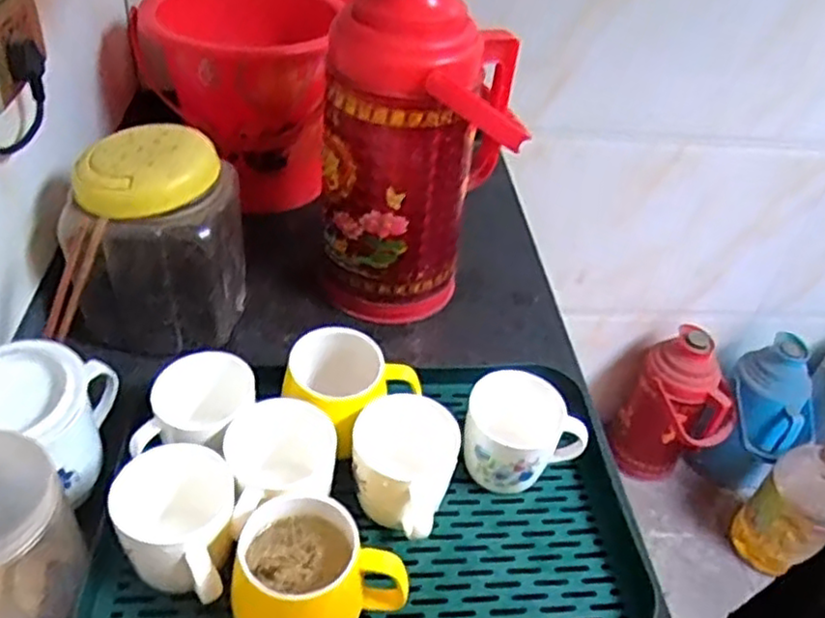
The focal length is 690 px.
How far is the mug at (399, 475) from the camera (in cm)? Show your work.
Edges: (410, 394), (411, 539)
Actual size ≈ 12.0 cm
Apparent size = √((411 − 410)² + (539 − 394)²) = 145 px
Depth = focal length × actual size ÷ apparent size = 690 × 12.0 ÷ 145 = 57.1 cm
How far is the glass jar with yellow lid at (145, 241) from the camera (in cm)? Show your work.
Edges: (145, 124), (145, 355)
Actual size ≈ 23.6 cm
Apparent size = 355 − 124 = 231 px
Depth = focal length × actual size ÷ apparent size = 690 × 23.6 ÷ 231 = 70.5 cm
